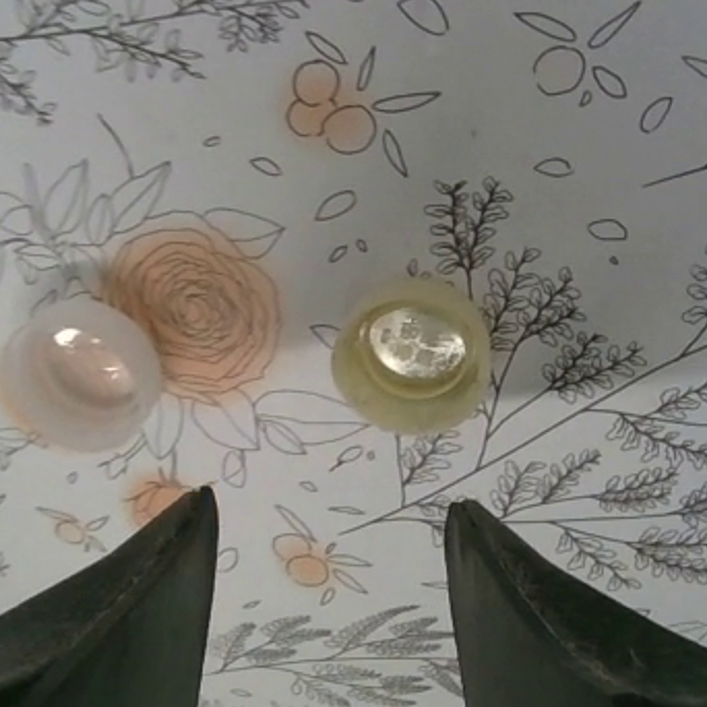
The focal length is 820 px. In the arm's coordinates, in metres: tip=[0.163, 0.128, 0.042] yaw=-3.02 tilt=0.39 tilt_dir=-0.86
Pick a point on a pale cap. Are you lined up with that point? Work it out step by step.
Pale cap: pixel (81, 377)
Spot straight below the gripper: (366, 416)
Error right in the image ≈ -0.065 m
Error up in the image ≈ 0.005 m
Image right, in the arm's axes = (cos(yaw), sin(yaw)) = (cos(-3.02), sin(-3.02)) = (-0.993, -0.121)
Image up, in the arm's axes = (-sin(yaw), cos(yaw)) = (0.121, -0.993)
Move = error right * image right + error up * image up = -0.065 * (-0.993, -0.121) + 0.005 * (0.121, -0.993) = (0.065, 0.003) m
New position = tip + move = (0.163, 0.128) + (0.065, 0.003) = (0.228, 0.131) m
Length of the move = sqrt(0.065^2 + 0.003^2) = 0.065 m
Lined up (within 0.02 m)? 0.065 >= 0.02, so no
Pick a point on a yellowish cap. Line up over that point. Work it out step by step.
Yellowish cap: pixel (412, 352)
Spot straight below the gripper: (366, 416)
Error right in the image ≈ 0.010 m
Error up in the image ≈ 0.021 m
Image right, in the arm's axes = (cos(yaw), sin(yaw)) = (cos(-3.02), sin(-3.02)) = (-0.993, -0.121)
Image up, in the arm's axes = (-sin(yaw), cos(yaw)) = (0.121, -0.993)
Move = error right * image right + error up * image up = 0.010 * (-0.993, -0.121) + 0.021 * (0.121, -0.993) = (-0.007, -0.022) m
New position = tip + move = (0.163, 0.128) + (-0.007, -0.022) = (0.156, 0.106) m
Length of the move = sqrt((-0.007)^2 + (-0.022)^2) = 0.023 m
Already lined up (within 0.02 m)? 0.023 >= 0.02, so no
